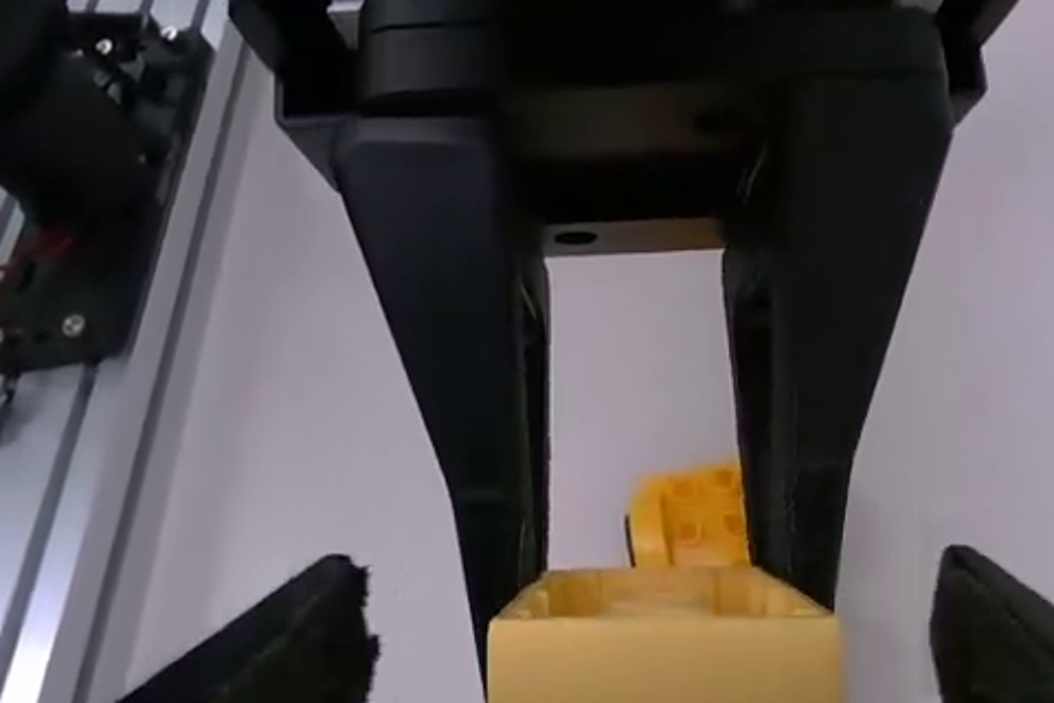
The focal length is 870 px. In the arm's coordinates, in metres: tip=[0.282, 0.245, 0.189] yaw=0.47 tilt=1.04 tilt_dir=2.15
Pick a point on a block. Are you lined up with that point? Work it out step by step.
Block: at (664, 699)
Spot straight below the gripper: (650, 600)
Offset right in the picture: about 0.003 m
Offset up in the picture: about -0.012 m
Picture right, in the arm's axes = (cos(yaw), sin(yaw)) = (cos(0.47), sin(0.47)) = (0.892, 0.453)
Picture up, in the arm's axes = (-sin(yaw), cos(yaw)) = (-0.453, 0.892)
Move = offset right * picture right + offset up * picture up = 0.003 * (0.892, 0.453) + (-0.012) * (-0.453, 0.892) = (0.008, -0.009) m
Goal = tip + move = (0.282, 0.245) + (0.008, -0.009) = (0.290, 0.236) m
Distance to move = sqrt(0.008^2 + (-0.009)^2) = 0.012 m
Lined up (within 0.02 m)? 0.012 < 0.02, so yes
